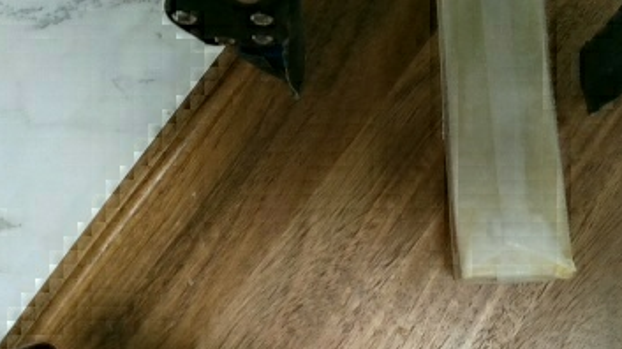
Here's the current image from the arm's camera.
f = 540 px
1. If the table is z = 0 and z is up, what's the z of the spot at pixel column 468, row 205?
about 2.4 cm
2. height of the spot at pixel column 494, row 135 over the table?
about 2.3 cm
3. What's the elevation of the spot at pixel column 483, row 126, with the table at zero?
about 2.3 cm
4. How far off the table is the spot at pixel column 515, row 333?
about 0.0 cm
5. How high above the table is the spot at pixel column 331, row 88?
about 0.0 cm
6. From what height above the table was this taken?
about 19.6 cm
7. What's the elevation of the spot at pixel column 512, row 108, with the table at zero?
about 2.2 cm
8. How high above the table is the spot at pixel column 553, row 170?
about 2.3 cm
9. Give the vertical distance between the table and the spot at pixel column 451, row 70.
about 2.2 cm
